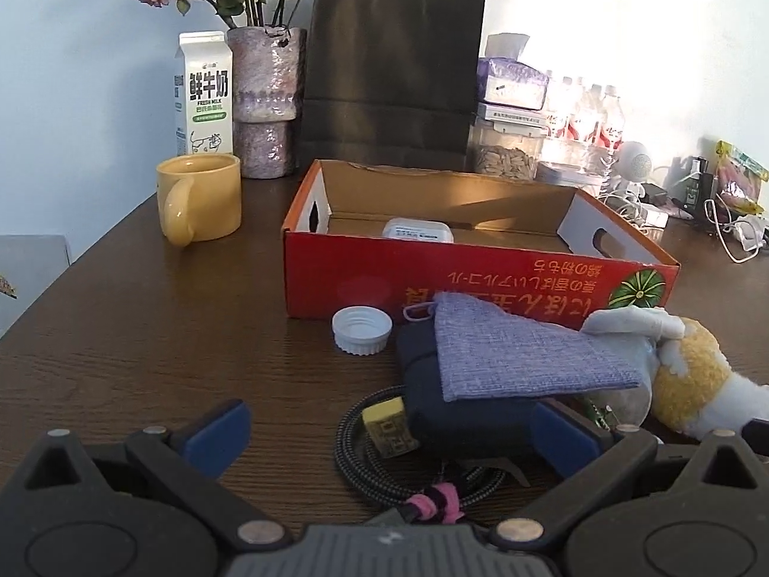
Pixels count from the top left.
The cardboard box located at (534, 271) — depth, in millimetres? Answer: 318 mm
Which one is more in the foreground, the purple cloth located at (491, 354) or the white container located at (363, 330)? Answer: the purple cloth
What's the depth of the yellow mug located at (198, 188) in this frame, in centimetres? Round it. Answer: 41 cm
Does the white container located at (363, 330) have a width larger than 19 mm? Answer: yes
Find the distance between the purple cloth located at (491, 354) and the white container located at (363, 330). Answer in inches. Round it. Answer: 4 in
